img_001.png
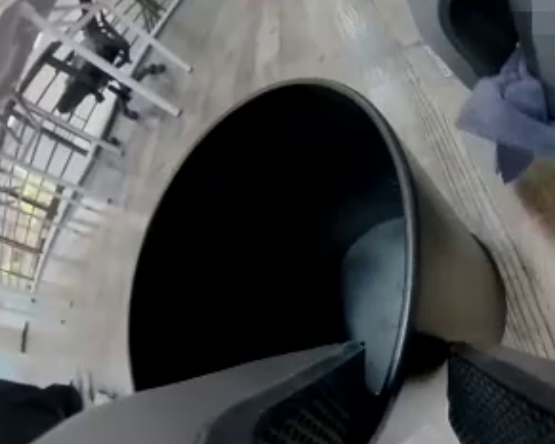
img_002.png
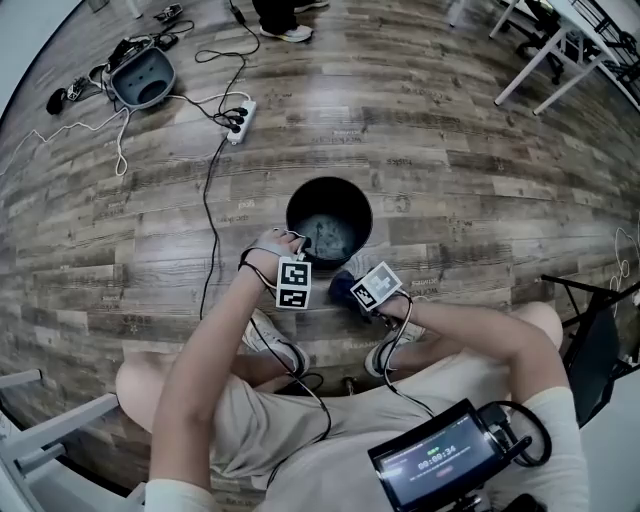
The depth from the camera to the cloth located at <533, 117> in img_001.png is 98 mm.
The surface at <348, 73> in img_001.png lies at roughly 533 mm from the camera.
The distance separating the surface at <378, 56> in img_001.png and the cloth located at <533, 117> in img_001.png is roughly 478 mm.
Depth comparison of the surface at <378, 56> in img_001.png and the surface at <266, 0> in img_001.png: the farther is the surface at <266, 0> in img_001.png.
